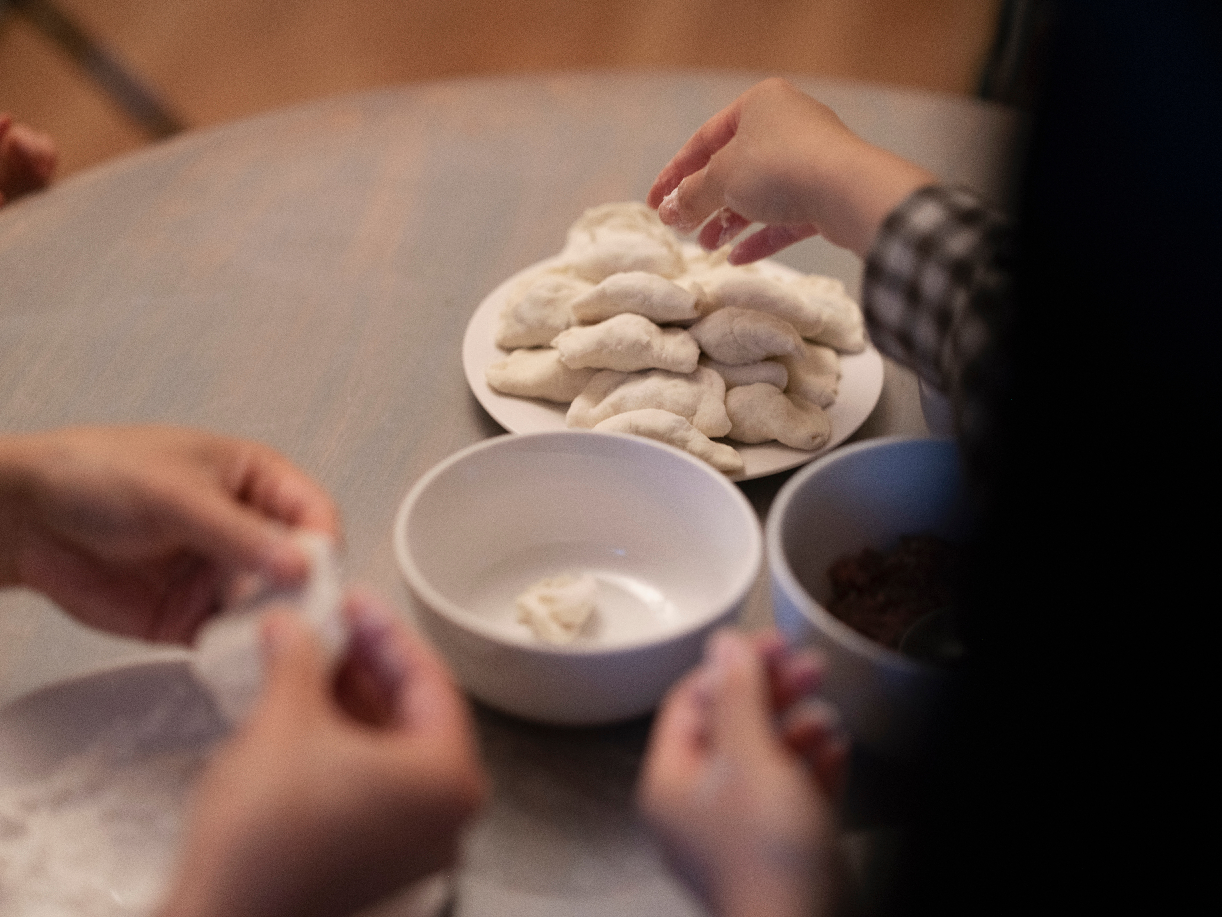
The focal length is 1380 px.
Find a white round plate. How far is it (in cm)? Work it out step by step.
Position in the image: (554, 413)
Opposite edges: (462, 362), (869, 413)
Apparent span = √((869 − 462)² + (413 − 362)²) = 410 px
Real span ≈ 22.2 cm
Depth = focal length × real span / apparent span = 1380 × 22.2 / 410 = 74.7 cm
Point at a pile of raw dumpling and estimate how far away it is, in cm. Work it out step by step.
Position in the image: (673, 341)
Opposite edges: (505, 308), (838, 371)
Apparent span = √((838 − 505)² + (371 − 308)²) = 339 px
Real span ≈ 18.1 cm
Depth = focal length × real span / apparent span = 1380 × 18.1 / 339 = 73.7 cm
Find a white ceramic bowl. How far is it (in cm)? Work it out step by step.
Position in the image: (574, 527)
Opposite edges: (402, 571), (761, 560)
Apparent span = √((761 − 402)² + (571 − 560)²) = 359 px
Real span ≈ 16.5 cm
Depth = focal length × real span / apparent span = 1380 × 16.5 / 359 = 63.4 cm
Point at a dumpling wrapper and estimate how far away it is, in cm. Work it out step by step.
Position in the image: (243, 630)
Opposite edges: (207, 689), (334, 564)
Apparent span = √((334 − 207)² + (689 − 564)²) = 178 px
Real span ≈ 6.5 cm
Depth = focal length × real span / apparent span = 1380 × 6.5 / 178 = 50.4 cm
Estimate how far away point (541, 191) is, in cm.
97.0
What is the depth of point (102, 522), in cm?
55.0
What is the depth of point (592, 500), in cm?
66.0
